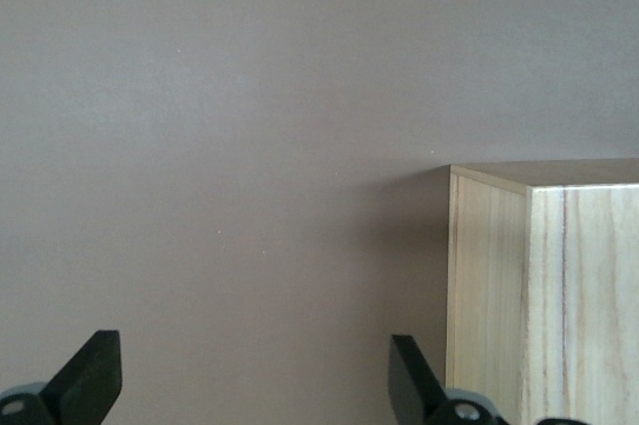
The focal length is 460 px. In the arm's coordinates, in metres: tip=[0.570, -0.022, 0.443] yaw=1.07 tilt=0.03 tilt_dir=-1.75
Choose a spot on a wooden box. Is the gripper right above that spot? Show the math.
Wooden box: at (554, 248)
Spot straight below the gripper: (287, 201)
Error right in the image ≈ 0.240 m
Error up in the image ≈ -0.018 m
Image right, in the arm's axes = (cos(yaw), sin(yaw)) = (cos(1.07), sin(1.07)) = (0.480, 0.877)
Image up, in the arm's axes = (-sin(yaw), cos(yaw)) = (-0.877, 0.480)
Move = error right × image right + error up × image up = 0.240 × (0.480, 0.877) + (-0.018) × (-0.877, 0.480) = (0.131, 0.202) m
New position = tip + move = (0.570, -0.022) + (0.131, 0.202) = (0.701, 0.180) m
Length of the move = √(0.131² + 0.202²) = 0.241 m
Lined up (within 0.02 m)? 0.241 ≥ 0.02, so no
